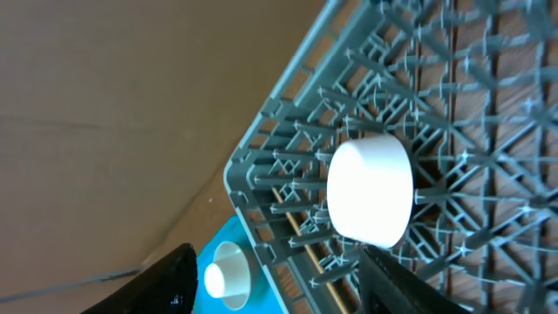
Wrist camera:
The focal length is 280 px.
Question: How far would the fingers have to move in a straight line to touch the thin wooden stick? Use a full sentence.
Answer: The Euclidean distance from the gripper fingertips to the thin wooden stick is 33.7 cm.

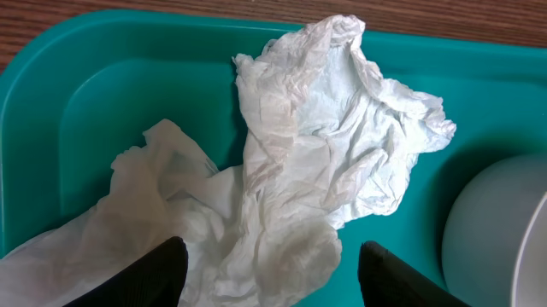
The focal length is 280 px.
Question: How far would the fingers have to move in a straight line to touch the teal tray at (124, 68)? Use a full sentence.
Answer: The Euclidean distance from the gripper fingertips to the teal tray is 9.7 cm.

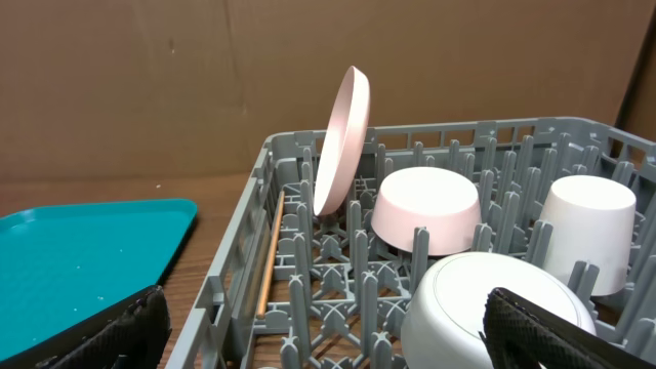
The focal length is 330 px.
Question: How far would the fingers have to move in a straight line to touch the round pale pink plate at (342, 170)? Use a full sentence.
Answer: The Euclidean distance from the gripper fingertips to the round pale pink plate at (342, 170) is 23.4 cm.

